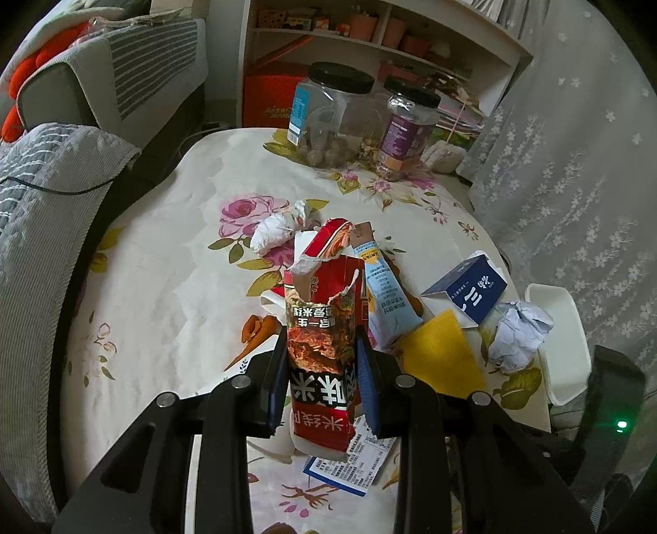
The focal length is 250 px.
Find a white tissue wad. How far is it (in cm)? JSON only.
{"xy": [523, 327], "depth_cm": 22.9}
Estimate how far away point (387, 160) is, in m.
0.37
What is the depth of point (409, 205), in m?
0.37
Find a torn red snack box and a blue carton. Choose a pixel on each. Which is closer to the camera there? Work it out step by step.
Torn red snack box: at (325, 297), depth ≈ 9.6 cm
Blue carton: at (473, 284), depth ≈ 26.0 cm
Depths: 9.6 < 26.0
Answer: torn red snack box
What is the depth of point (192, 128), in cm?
76.8
